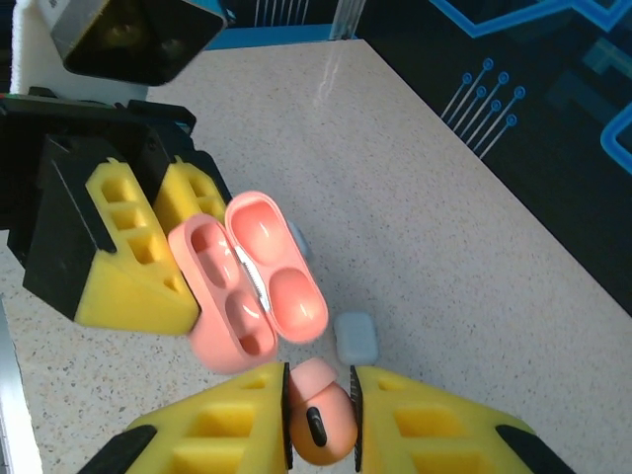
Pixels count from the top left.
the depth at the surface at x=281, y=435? 6.3 centimeters.
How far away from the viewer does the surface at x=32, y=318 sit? 35.6 centimeters.
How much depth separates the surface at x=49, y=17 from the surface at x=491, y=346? 35.6 centimeters.
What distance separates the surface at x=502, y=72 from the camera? 61.7 centimeters.
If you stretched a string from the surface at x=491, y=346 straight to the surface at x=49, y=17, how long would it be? 50.0 centimeters.
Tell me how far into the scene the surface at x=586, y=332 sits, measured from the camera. 52.3 centimeters.
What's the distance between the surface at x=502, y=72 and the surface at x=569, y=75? 10.3 centimeters.
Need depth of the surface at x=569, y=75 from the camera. 54.1 centimeters.
